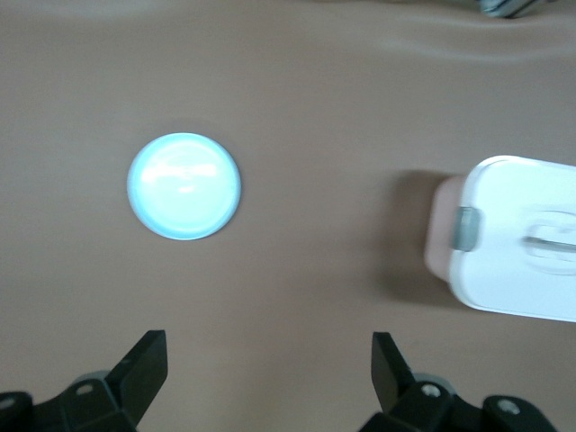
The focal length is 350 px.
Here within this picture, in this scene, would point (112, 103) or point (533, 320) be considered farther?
point (533, 320)

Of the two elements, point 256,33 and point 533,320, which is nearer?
point 256,33

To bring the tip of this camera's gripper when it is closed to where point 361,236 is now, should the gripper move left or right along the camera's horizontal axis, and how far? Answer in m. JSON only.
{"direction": "right", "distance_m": 0.144}

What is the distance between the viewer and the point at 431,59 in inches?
25.64

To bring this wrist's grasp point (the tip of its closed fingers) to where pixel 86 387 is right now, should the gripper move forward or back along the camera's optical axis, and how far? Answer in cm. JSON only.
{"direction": "back", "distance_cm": 6.0}

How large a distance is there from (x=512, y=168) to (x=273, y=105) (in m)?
0.401

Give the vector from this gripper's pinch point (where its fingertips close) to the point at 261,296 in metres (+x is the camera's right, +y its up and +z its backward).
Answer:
(-0.044, -0.080, -0.484)

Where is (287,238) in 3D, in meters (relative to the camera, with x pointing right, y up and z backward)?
(-0.006, -0.035, -0.646)

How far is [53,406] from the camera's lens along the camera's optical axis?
104 mm

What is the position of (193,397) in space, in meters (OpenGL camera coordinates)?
(-0.181, -0.332, -0.648)

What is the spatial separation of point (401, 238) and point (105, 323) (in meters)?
0.569

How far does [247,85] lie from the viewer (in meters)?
0.620

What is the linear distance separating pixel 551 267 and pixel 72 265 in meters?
0.793

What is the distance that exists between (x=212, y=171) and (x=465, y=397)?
2.208 feet

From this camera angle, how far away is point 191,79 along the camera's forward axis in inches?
24.03

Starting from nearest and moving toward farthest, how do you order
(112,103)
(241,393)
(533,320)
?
(112,103) → (241,393) → (533,320)

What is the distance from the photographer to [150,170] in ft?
1.991

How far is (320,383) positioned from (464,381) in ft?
0.975

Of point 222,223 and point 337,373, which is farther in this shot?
point 337,373

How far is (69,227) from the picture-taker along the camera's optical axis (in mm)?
606

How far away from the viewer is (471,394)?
0.706 meters

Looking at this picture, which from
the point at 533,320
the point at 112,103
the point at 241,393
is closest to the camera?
the point at 112,103

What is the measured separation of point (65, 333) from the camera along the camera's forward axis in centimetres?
61.7

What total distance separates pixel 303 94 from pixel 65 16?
0.422 metres

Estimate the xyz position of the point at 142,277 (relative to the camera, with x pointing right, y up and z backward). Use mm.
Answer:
(-266, -104, -625)

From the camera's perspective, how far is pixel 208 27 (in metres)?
0.607

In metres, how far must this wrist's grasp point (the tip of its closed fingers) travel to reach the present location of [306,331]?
0.521
